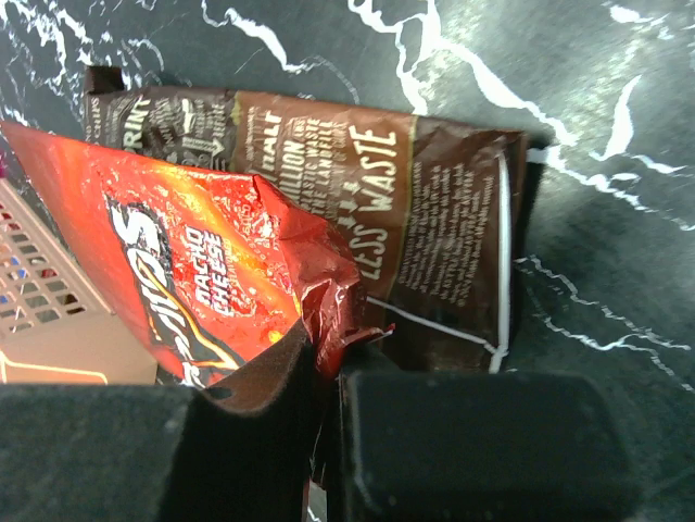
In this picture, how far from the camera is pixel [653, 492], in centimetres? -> Around 2.9 centimetres.
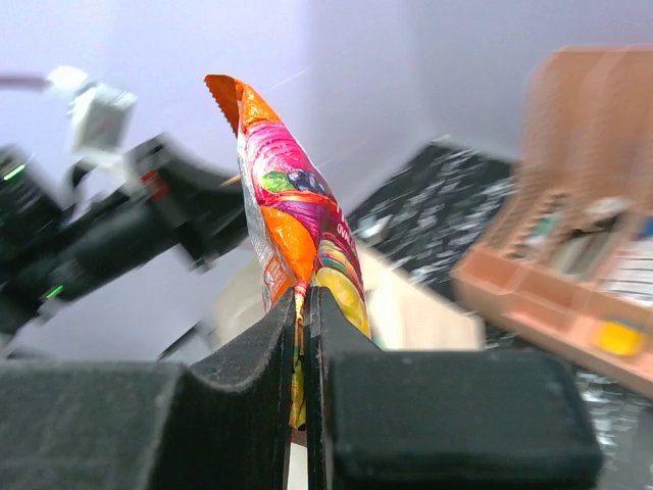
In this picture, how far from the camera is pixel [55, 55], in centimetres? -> Around 52.7 centimetres.
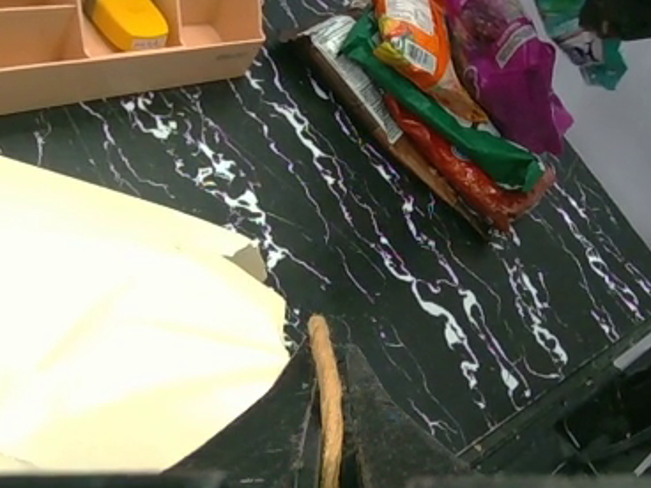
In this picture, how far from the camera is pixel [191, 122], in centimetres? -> Around 54.3 centimetres.
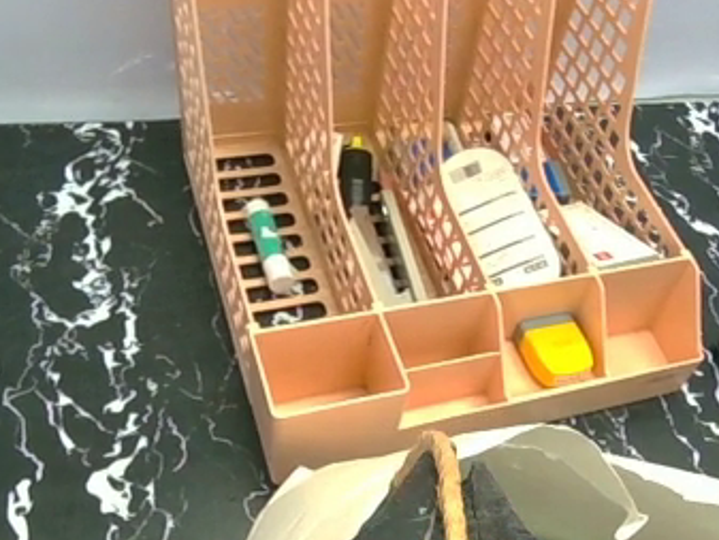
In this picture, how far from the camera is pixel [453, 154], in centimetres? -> Around 75.3 centimetres.
